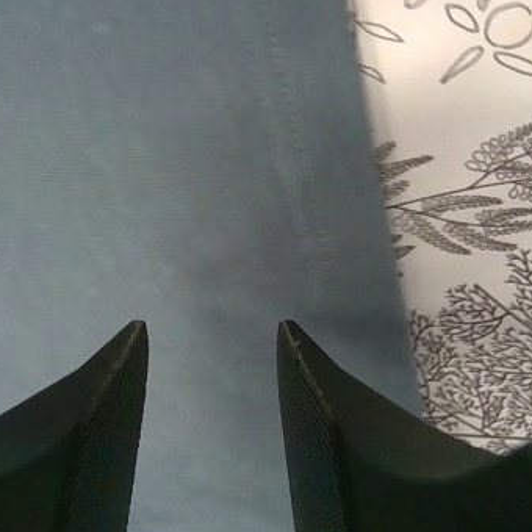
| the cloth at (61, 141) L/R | left |
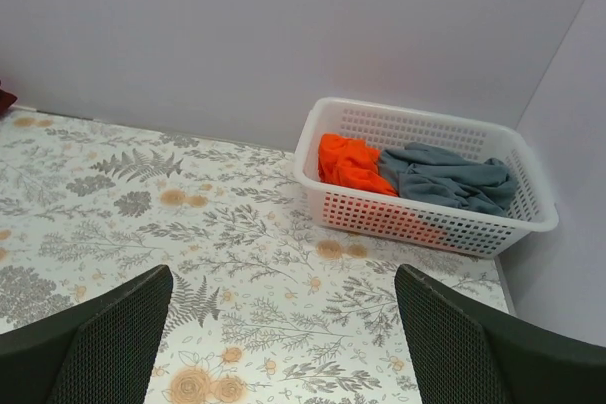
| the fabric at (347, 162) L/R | right |
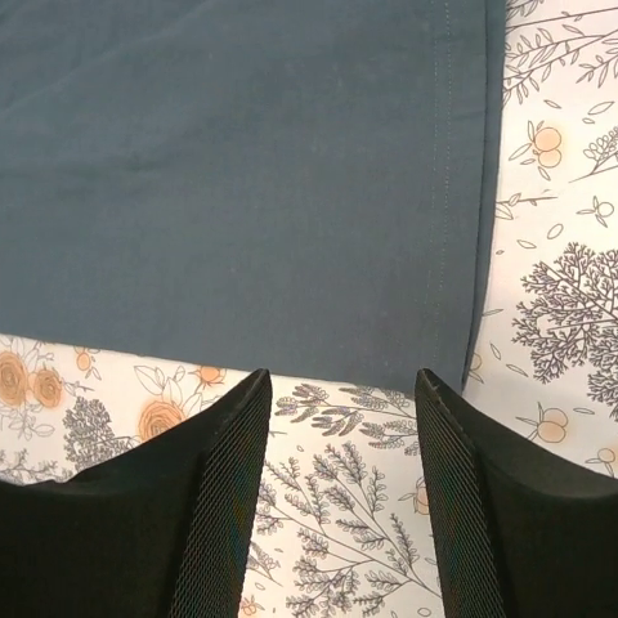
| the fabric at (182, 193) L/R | left |
